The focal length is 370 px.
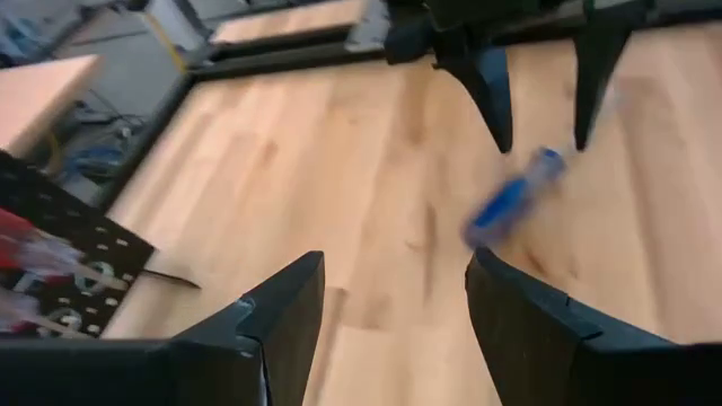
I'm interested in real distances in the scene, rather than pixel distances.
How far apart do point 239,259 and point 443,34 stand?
0.922 ft

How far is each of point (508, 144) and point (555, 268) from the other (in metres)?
0.105

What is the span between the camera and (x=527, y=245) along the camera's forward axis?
0.296m

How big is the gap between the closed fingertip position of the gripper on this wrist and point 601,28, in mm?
170

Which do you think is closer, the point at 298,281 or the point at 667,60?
the point at 298,281

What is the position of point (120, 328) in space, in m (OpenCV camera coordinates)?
(-0.247, 0.124, 0.366)

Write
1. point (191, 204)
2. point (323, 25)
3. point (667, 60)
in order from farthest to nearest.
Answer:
1. point (323, 25)
2. point (191, 204)
3. point (667, 60)

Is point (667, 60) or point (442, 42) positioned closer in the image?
point (442, 42)

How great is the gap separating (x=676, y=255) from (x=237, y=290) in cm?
36.2

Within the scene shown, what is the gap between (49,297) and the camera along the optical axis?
282 millimetres

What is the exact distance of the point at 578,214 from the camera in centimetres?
29.7

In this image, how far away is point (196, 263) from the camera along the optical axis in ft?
1.271

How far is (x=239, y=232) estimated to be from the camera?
395 mm

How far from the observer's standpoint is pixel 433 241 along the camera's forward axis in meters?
0.322

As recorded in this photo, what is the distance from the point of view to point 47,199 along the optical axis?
0.288 meters

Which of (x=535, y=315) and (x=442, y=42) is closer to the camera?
(x=535, y=315)

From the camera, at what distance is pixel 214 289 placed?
361 mm

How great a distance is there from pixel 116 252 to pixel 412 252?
275 mm

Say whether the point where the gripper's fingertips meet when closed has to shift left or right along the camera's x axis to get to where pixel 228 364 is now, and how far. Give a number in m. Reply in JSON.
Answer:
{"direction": "left", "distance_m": 0.028}

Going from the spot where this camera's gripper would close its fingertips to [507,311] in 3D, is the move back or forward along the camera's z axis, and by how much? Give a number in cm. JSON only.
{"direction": "back", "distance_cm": 2.8}

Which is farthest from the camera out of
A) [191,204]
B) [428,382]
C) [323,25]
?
[323,25]

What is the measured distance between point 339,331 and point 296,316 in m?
0.239

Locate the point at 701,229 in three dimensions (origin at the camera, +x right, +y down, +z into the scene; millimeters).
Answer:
(247, 17, 265)

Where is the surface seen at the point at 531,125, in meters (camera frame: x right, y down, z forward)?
(0.168, -0.081, 0.363)

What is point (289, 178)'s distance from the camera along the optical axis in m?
0.420

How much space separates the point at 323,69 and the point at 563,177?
0.359 m

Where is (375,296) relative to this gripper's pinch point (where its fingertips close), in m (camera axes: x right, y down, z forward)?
(-0.001, 0.056, 0.200)
